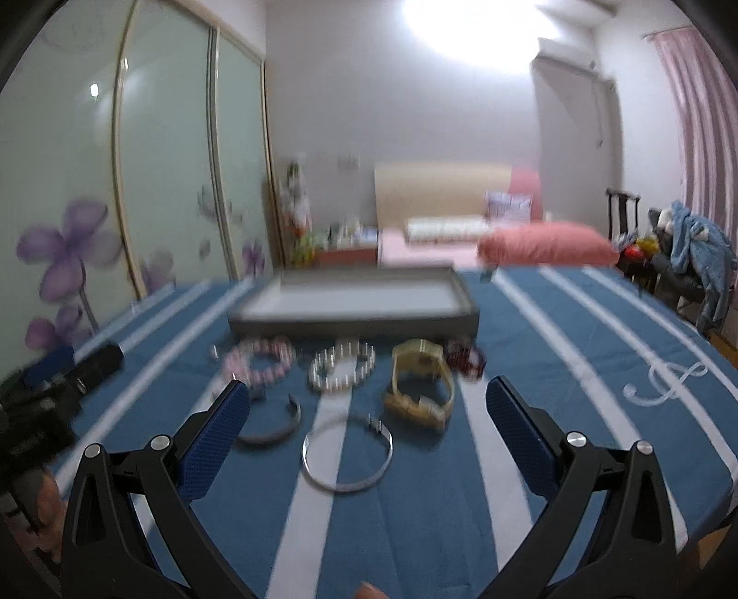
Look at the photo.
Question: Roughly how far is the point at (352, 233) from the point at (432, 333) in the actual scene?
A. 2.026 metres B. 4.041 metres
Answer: A.

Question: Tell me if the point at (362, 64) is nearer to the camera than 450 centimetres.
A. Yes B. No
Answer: A.

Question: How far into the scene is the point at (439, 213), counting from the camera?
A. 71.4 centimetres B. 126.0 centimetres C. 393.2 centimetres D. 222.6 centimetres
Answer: D.

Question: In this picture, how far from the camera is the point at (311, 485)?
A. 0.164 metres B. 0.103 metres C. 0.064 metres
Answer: A.

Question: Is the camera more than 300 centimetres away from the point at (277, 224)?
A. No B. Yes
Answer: A.

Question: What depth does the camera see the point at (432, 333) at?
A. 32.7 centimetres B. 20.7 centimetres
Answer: A.

